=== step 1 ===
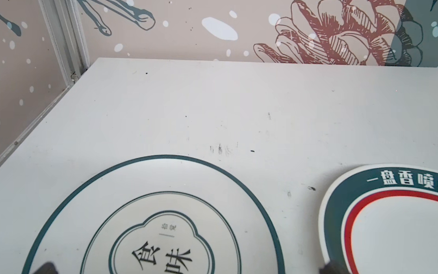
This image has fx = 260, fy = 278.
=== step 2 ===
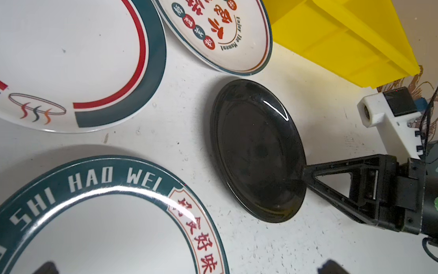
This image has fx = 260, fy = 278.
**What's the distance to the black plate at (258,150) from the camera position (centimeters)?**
31.5 cm

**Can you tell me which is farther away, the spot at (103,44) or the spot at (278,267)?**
the spot at (278,267)

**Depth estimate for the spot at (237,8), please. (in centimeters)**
37.5 cm

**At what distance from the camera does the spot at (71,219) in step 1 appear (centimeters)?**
20.9 cm

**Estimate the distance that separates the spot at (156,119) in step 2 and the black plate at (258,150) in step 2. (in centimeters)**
13.0 cm

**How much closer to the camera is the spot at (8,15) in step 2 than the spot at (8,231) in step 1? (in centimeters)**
4.0 cm

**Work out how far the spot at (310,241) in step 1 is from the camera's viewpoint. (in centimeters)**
22.8 cm

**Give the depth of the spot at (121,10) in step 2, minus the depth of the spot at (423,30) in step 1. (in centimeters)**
-21.6 cm

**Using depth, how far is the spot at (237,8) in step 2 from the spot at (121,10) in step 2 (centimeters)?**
19.0 cm

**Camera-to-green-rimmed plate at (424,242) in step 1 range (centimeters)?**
22.9 cm

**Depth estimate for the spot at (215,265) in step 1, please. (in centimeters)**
20.1 cm

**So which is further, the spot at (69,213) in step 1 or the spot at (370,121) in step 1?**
the spot at (370,121) in step 1

